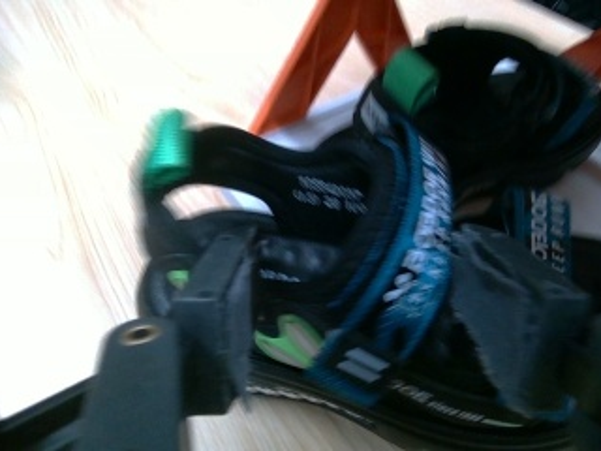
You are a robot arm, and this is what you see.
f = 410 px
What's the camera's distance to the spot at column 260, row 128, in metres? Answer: 0.244 m
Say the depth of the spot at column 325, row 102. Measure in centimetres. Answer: 27.1 cm
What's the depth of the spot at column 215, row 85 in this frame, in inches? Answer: 11.8 in
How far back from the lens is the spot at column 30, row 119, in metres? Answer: 0.272 m
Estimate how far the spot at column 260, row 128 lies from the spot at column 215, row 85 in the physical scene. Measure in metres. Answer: 0.081 m
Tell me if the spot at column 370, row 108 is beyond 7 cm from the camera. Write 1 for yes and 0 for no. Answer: 1
